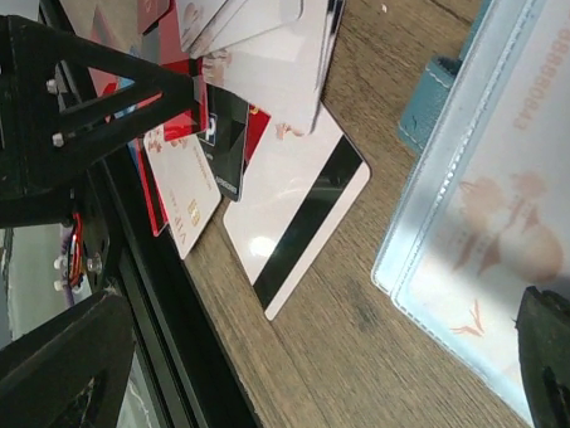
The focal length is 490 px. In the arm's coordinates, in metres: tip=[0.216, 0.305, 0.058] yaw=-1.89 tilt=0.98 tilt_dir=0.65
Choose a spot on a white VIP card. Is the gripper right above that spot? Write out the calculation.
White VIP card: pixel (303, 180)
Going straight down, the gripper lands at: (413, 299)
Error right in the image ~ -0.068 m
Error up in the image ~ 0.025 m
Image right, in the arm's axes = (cos(yaw), sin(yaw)) = (cos(-1.89), sin(-1.89)) = (-0.314, -0.949)
Image up, in the arm's axes = (-sin(yaw), cos(yaw)) = (0.949, -0.314)
Move = error right * image right + error up * image up = -0.068 * (-0.314, -0.949) + 0.025 * (0.949, -0.314) = (0.045, 0.057) m
Target = tip + move = (0.216, 0.305) + (0.045, 0.057) = (0.261, 0.362) m
Length of the move = sqrt(0.045**2 + 0.057**2) = 0.073 m
Lined up (within 0.02 m)? 0.073 >= 0.02, so no
